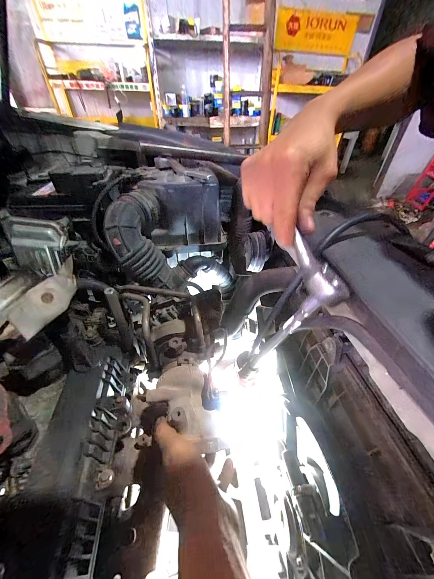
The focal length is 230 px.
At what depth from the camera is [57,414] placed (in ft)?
0.911

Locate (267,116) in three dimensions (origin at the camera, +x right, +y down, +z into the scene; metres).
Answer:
(0.434, -1.474, 1.941)

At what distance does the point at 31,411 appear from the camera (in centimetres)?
27.9

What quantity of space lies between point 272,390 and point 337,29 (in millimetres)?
2694

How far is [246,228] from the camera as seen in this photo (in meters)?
0.543

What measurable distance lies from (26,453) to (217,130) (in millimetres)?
2582

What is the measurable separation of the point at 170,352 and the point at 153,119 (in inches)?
100.57

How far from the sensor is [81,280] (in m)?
0.409

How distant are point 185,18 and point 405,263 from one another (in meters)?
2.072

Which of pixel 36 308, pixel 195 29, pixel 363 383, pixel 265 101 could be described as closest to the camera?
pixel 36 308

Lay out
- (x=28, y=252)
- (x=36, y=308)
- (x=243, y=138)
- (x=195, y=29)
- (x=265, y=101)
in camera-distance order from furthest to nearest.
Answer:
(x=243, y=138) > (x=265, y=101) > (x=195, y=29) > (x=28, y=252) > (x=36, y=308)

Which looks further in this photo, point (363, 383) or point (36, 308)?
point (363, 383)

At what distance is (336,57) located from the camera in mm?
1856

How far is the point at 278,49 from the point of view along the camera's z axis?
1679mm

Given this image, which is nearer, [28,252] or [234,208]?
[28,252]

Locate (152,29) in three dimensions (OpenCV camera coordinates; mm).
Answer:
(-407, -1645, 1443)

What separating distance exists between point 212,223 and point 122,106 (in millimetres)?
2234

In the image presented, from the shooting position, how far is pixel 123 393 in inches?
13.05

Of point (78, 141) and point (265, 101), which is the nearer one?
point (78, 141)

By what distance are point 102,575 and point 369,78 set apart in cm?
62.8

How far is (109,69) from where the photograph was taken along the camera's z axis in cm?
179.2

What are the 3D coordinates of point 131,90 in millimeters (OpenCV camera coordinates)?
(-689, -1603, 1838)

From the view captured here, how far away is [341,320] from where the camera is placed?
0.735ft
